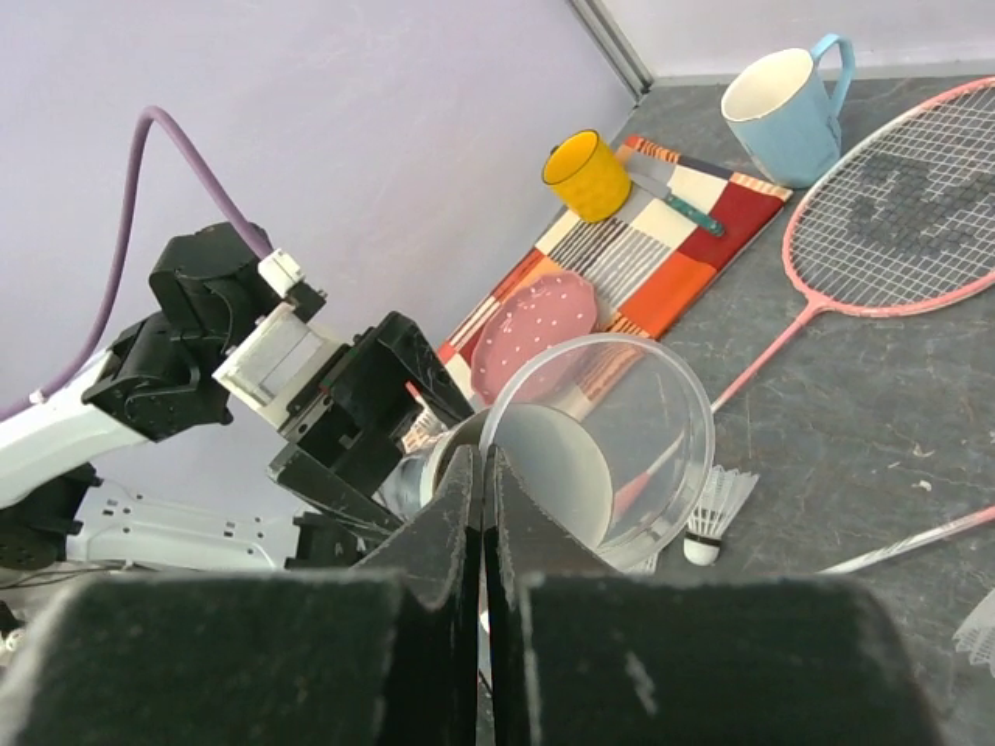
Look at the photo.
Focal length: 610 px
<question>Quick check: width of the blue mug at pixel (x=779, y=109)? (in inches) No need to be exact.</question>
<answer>4 in.</answer>
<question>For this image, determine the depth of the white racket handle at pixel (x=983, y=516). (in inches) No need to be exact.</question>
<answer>14 in.</answer>
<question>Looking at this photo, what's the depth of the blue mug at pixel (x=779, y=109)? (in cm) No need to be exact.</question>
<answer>52 cm.</answer>
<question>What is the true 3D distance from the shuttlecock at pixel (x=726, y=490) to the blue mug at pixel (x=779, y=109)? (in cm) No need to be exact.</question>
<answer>33 cm.</answer>
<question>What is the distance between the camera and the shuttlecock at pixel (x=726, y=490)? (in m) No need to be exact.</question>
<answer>0.47 m.</answer>
